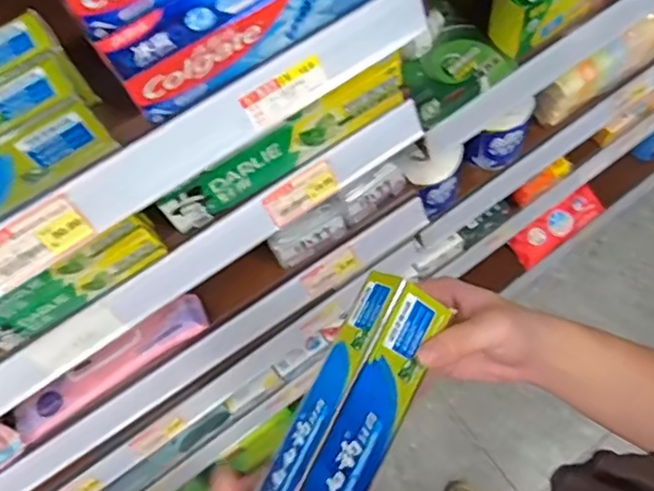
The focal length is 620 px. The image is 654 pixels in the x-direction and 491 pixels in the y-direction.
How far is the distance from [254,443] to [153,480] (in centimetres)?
21.9

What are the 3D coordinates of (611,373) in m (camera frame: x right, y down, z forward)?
(0.209, 0.094, 0.443)

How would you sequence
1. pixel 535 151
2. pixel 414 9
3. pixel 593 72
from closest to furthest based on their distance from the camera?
1. pixel 414 9
2. pixel 593 72
3. pixel 535 151

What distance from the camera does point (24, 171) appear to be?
0.385 meters

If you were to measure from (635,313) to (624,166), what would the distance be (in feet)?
1.415

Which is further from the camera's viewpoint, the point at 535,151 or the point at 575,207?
the point at 575,207

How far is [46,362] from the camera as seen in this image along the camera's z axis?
0.544m

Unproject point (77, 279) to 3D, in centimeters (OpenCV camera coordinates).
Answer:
(-19.7, 2.7, 51.1)

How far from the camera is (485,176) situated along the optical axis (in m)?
0.978

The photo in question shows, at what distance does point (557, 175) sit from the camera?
3.981 feet

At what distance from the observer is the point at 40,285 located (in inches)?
19.61

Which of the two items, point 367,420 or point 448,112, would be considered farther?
point 448,112

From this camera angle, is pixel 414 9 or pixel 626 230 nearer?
pixel 414 9

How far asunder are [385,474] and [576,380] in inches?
48.14

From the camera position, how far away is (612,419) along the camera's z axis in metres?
0.454

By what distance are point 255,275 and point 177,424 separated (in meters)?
0.297

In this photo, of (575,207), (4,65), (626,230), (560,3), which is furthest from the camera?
(626,230)

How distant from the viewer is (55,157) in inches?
15.39

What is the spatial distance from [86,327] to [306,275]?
258mm

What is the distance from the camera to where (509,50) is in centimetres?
67.1

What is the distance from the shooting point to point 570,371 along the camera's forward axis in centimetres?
45.3

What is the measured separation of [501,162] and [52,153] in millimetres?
707

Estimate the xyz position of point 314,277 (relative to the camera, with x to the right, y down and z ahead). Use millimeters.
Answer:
(-14, 37, 734)
